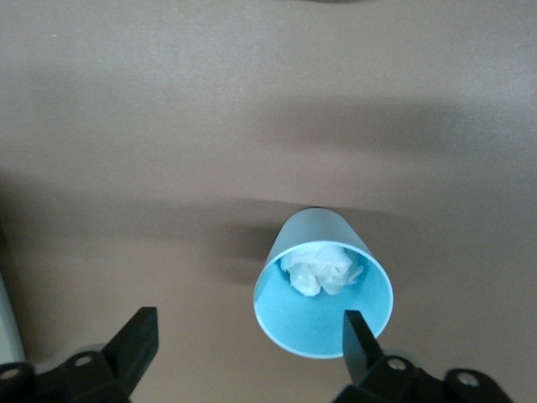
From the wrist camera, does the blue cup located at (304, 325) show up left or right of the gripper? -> Right.
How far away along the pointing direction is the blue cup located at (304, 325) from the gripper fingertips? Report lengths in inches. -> ~1.7 inches.
